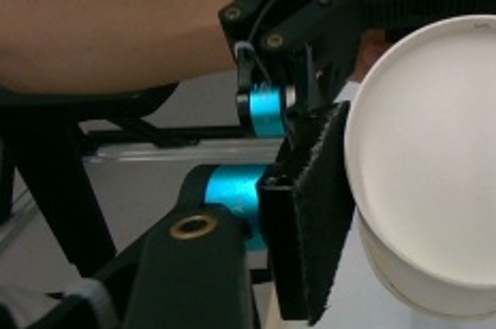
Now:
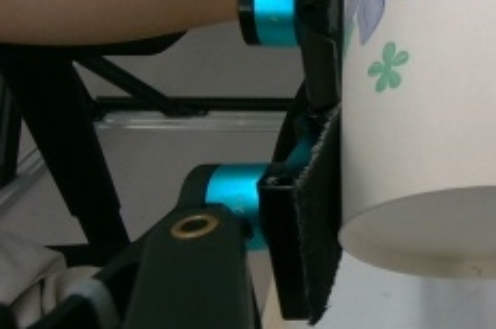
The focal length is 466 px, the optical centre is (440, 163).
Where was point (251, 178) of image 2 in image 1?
on the gripper
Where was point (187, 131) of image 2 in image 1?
[179, 161]
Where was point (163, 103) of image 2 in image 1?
[154, 135]
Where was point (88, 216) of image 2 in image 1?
[89, 263]
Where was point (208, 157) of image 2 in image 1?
hidden
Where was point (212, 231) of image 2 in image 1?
on the gripper
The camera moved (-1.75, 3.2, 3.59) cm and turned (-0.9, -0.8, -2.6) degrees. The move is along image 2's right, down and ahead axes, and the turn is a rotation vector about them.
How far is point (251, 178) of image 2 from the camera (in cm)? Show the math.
Match in image 1: it moves with the camera, so can't triangulate
Depth by eye ≈ 8.5 cm
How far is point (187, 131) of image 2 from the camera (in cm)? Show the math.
Match in image 1: (179, 161)
Lens distortion: small
Corrected for the turn = (179, 161) rotated by (0.9, 0.8, 2.6) degrees = (188, 142)
Disparity in y = 142 − 131 = 11 px
Pixels from centre = 142 − 163 = -21 px
Depth = (focal length × move down − pixels from centre × move ahead) ÷ disparity = (466 × 3.2 − (-21) × 3.59) ÷ 11 = (1491.2 − (-75.39)) ÷ 11 = 1566.59 ÷ 11 = 142.4 cm
